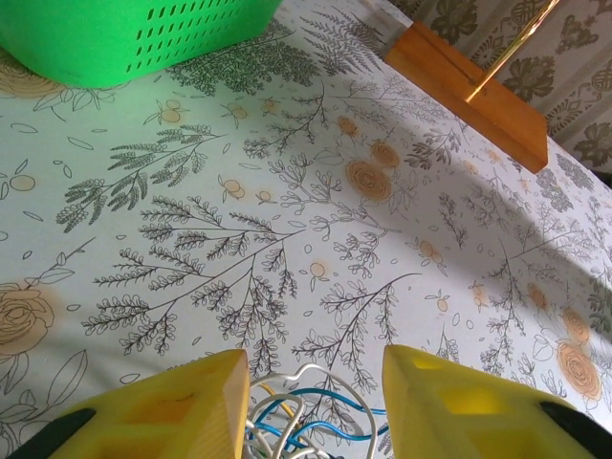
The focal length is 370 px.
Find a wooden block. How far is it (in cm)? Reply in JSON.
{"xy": [422, 56], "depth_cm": 41.0}
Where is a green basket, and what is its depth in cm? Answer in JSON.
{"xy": [83, 43], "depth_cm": 17.3}
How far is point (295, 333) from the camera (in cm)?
18.5
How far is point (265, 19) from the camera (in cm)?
28.8
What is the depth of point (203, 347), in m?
0.16
